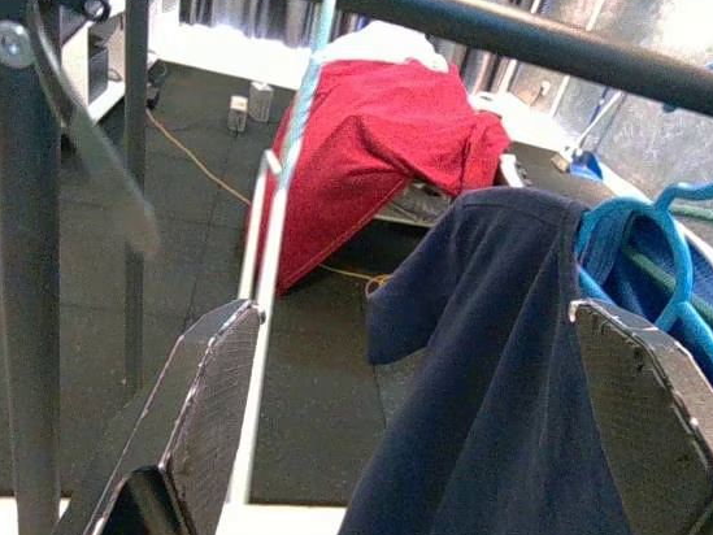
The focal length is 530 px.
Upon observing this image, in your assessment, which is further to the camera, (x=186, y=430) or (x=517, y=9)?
(x=517, y=9)

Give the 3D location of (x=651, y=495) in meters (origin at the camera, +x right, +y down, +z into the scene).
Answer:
(0.045, 0.035, 0.079)

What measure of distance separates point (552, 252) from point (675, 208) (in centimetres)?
6.5

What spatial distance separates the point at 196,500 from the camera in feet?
0.255

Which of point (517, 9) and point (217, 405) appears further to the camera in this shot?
point (517, 9)

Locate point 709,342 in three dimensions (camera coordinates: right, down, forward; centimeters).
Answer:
(15.8, 3.3, 22.8)

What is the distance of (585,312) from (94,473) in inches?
3.56

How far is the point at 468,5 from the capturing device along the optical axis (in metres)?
0.197

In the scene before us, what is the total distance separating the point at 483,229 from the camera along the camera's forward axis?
35.4cm

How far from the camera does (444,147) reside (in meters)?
1.329

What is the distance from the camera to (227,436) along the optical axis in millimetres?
91

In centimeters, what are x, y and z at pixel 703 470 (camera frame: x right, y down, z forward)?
(4.5, 2.7, 6.7)

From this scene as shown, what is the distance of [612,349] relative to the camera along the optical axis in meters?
0.093

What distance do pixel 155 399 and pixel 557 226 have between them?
26.0cm

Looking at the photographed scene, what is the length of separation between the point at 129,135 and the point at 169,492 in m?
0.609

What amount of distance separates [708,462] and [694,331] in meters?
0.197

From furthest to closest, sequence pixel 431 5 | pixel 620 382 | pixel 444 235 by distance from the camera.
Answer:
pixel 444 235
pixel 431 5
pixel 620 382

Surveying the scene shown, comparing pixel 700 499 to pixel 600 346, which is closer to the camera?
pixel 700 499

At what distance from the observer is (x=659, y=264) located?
9.98 inches

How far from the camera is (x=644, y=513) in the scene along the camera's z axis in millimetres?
80

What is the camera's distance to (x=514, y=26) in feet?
0.662

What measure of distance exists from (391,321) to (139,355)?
401 mm

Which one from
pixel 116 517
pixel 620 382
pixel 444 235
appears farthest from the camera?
pixel 444 235
